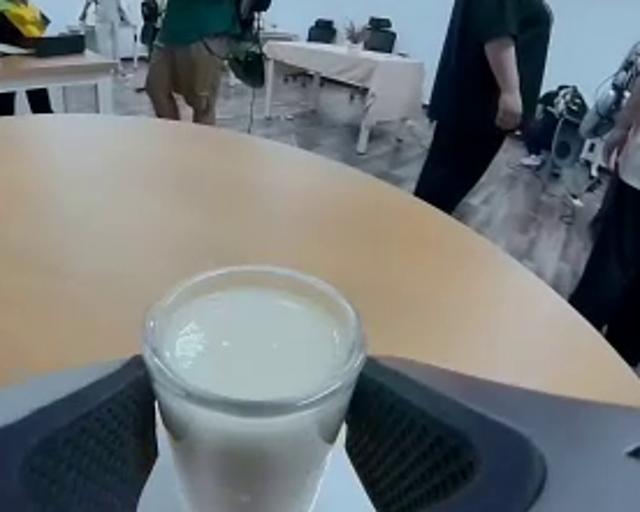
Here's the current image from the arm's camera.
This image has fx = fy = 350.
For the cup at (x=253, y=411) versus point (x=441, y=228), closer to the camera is the cup at (x=253, y=411).
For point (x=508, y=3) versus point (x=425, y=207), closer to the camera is point (x=425, y=207).
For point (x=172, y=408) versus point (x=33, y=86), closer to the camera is point (x=172, y=408).
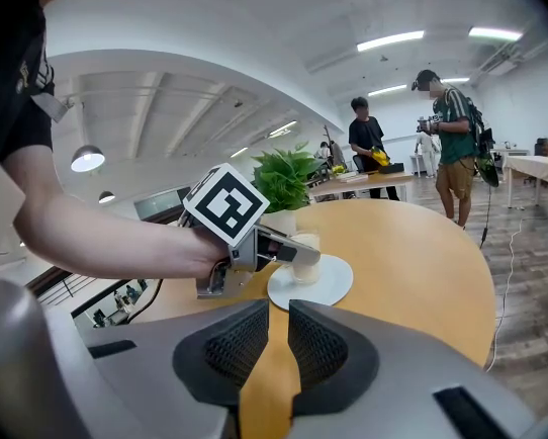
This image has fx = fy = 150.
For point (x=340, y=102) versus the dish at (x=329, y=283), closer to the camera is the dish at (x=329, y=283).
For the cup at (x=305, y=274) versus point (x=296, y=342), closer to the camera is point (x=296, y=342).
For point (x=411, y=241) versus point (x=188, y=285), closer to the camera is point (x=411, y=241).
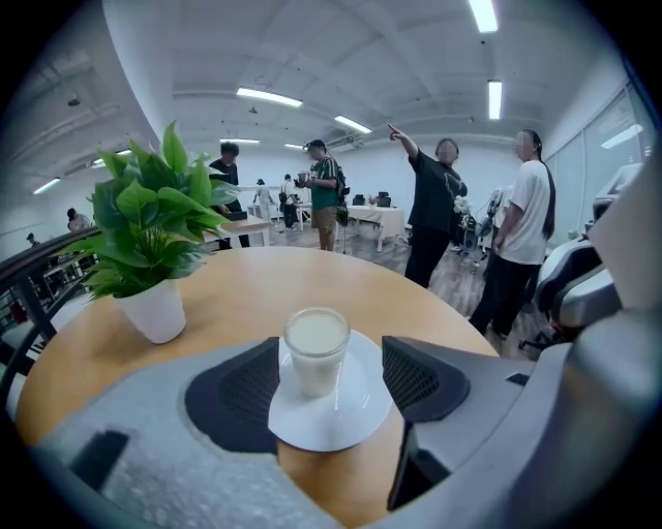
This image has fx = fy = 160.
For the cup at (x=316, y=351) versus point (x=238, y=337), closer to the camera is the cup at (x=316, y=351).
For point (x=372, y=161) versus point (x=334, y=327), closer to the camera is point (x=334, y=327).
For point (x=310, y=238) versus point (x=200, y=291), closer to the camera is point (x=200, y=291).
